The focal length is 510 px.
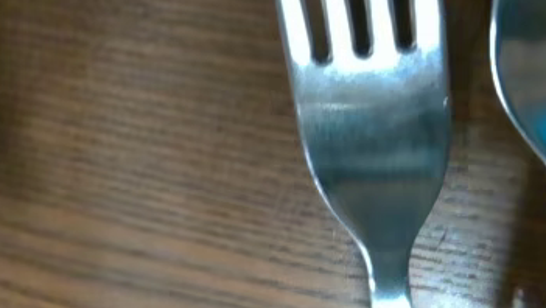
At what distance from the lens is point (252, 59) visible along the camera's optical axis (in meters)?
0.09

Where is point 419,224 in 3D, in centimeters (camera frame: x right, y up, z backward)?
(2.7, -1.3, -9.4)

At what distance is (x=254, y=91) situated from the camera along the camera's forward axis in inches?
3.71

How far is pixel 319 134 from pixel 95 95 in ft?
0.15

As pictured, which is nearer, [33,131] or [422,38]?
[422,38]

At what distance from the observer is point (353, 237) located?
97 mm

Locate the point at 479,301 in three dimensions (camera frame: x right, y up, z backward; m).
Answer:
(0.042, -0.030, -0.101)

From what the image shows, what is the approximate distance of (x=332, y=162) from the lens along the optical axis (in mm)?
92

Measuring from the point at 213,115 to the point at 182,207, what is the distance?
0.02m

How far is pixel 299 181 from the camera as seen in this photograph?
0.326 feet

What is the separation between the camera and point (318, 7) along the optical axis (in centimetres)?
8.6

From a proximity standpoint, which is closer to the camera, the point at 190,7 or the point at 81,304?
the point at 190,7

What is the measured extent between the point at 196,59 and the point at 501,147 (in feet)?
0.19

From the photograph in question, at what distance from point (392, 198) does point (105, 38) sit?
0.06m

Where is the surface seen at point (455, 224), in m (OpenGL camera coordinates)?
(0.035, -0.014, -0.096)

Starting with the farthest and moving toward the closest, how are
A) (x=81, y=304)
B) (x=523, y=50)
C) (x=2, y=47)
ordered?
1. (x=81, y=304)
2. (x=2, y=47)
3. (x=523, y=50)

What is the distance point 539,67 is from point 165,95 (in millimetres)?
65

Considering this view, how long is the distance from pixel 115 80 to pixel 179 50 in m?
0.01

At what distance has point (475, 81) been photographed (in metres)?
0.09

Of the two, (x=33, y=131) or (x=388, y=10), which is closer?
(x=388, y=10)

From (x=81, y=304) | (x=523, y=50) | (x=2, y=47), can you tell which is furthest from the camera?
(x=81, y=304)

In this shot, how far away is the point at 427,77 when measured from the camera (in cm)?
8.4

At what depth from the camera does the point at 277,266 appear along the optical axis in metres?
0.11
